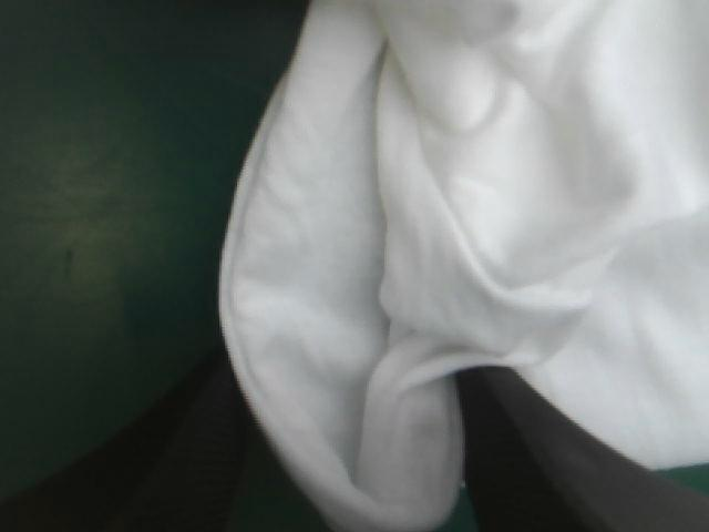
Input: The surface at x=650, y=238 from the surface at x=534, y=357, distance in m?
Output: 0.033 metres
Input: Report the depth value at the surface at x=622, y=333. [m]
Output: 0.115 metres
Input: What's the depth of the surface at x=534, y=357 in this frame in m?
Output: 0.109 metres
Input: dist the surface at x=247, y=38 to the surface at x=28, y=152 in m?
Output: 0.046 metres
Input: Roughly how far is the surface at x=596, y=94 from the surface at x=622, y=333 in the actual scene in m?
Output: 0.051 metres
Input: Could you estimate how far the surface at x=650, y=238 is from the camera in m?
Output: 0.110 metres
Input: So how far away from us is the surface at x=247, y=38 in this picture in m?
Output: 0.098 metres
